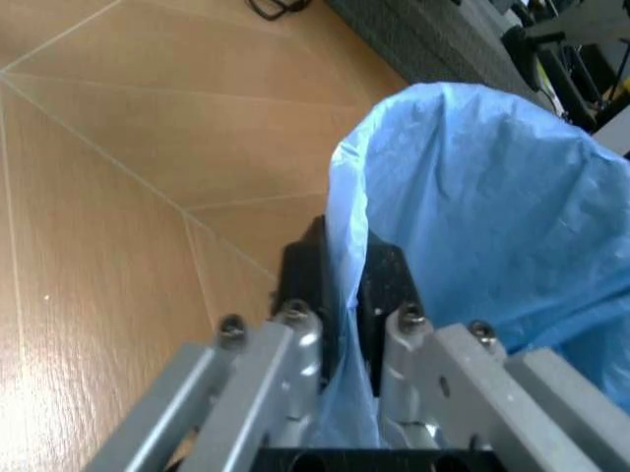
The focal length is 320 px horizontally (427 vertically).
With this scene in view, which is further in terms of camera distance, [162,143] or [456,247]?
[162,143]

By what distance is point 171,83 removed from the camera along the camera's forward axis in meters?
0.400

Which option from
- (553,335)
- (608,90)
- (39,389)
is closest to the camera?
(553,335)

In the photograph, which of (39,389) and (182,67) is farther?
(182,67)

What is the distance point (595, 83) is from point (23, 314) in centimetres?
236.9

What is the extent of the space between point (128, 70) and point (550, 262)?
43.7cm

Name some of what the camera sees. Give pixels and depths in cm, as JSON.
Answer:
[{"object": "crinkly light-blue bag", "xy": [482, 198], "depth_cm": 18.1}]

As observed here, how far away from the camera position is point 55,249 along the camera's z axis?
0.261m

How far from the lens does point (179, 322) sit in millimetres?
285

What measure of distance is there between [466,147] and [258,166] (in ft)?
0.955

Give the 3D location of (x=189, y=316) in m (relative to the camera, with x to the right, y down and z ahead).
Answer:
(-0.113, 0.056, 0.292)

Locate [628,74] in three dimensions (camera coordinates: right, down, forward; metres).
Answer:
(1.591, -0.609, 1.591)

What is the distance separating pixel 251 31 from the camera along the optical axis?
0.534 metres

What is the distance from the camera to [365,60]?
27.84 inches

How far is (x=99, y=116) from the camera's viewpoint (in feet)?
1.089

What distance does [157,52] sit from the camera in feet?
1.345

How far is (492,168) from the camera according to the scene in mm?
172

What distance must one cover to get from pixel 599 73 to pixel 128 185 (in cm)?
230.7
